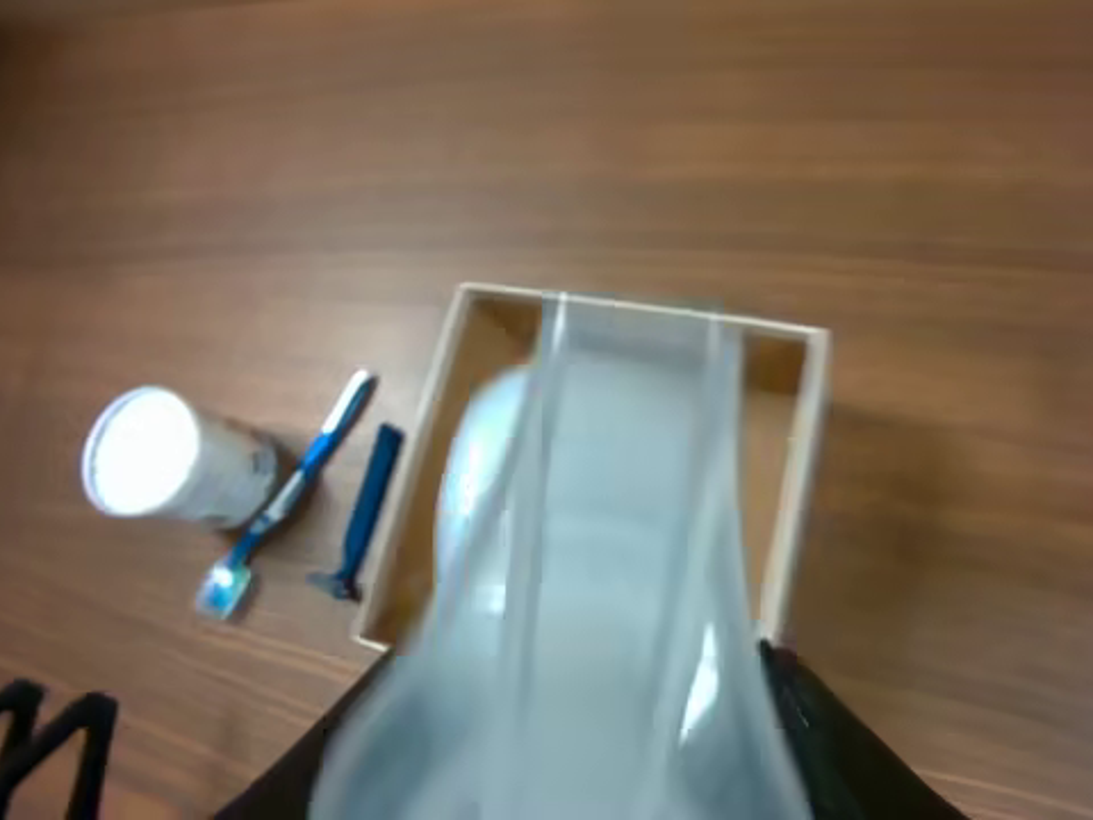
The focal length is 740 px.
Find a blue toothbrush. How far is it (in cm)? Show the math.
Location: (228, 579)
Edge pixels: (207, 615), (360, 371)
Size in the image = sqrt((360 - 207)^2 + (615 - 371)^2) = 288 px
True size ≈ 18.8 cm
Distance from the camera = focal length * true size / size in the image = 740 * 18.8 / 288 = 48.3 cm
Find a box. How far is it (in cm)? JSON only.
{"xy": [490, 326], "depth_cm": 40.3}
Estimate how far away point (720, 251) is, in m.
0.465
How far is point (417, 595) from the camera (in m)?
0.374
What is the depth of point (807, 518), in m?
0.406
